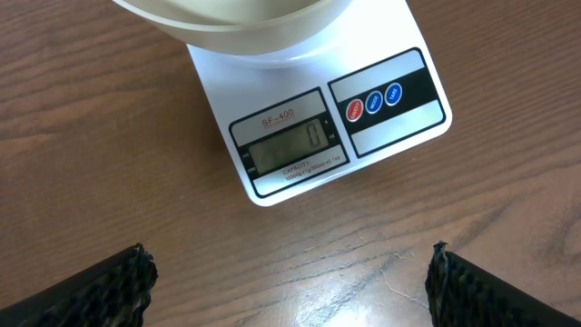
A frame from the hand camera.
Query: Give the up/down error between the gripper's forward axis and the scale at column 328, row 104, measured in the wrist camera view. Report lengths in mm.
Result: Up by 21 mm.
Query: How far to go forward till I'm level with the scale? Report lengths in mm.
Result: 125 mm.
Query: lateral offset of the scale from the end effector's fingertips. Report lengths in mm.
Result: Right by 24 mm.
